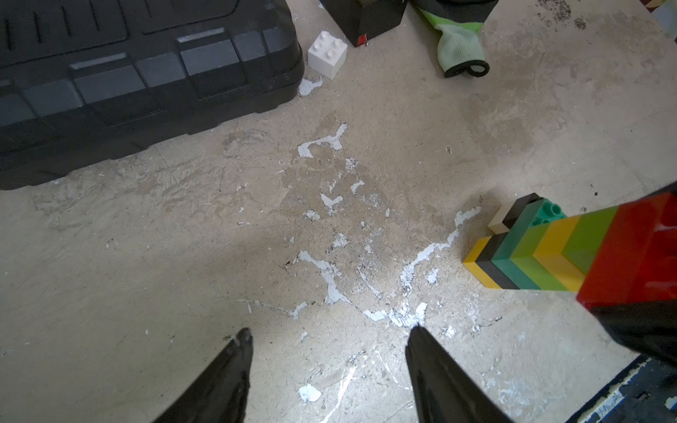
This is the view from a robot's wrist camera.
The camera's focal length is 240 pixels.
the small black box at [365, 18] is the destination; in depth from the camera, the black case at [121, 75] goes farther
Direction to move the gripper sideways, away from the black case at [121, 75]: right.
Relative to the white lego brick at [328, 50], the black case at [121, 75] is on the left in the image.
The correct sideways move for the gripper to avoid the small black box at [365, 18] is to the left.
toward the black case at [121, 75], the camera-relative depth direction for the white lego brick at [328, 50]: closer
